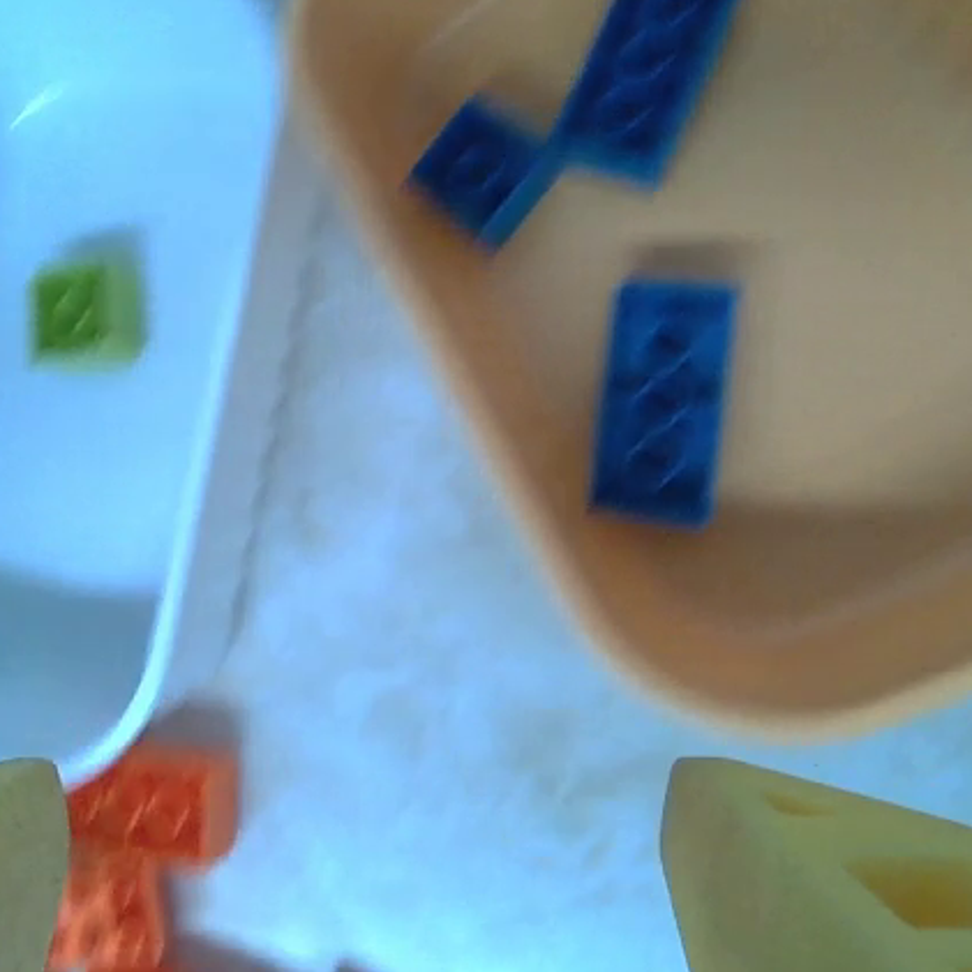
A caption banner slides in from one edge of the photo. From which edge, top or bottom, must it come to cover the blue lego located at (x=663, y=393) before the small blue brick located at (x=663, y=33)?
[A] bottom
[B] top
[A] bottom

If the orange brick located at (x=165, y=802) gets towed away from the middle of the image, which side goes first, left or right?
[A] left
[B] right
[A] left

If you convert top-origin pixel y to y-up coordinates using y' = height - y, which has the smaller y', the orange brick located at (x=165, y=802) or the small blue brick located at (x=663, y=33)?
[A] the small blue brick
[B] the orange brick
[B] the orange brick

If I crop a thin strip at a time from the left side, which of the orange brick located at (x=165, y=802) or the small blue brick located at (x=663, y=33) stays in the picture longer?
[A] the orange brick
[B] the small blue brick
[B] the small blue brick

If this image were displayed mirrored, would the small blue brick located at (x=663, y=33) show up on the left or right half?
[A] right
[B] left
[B] left

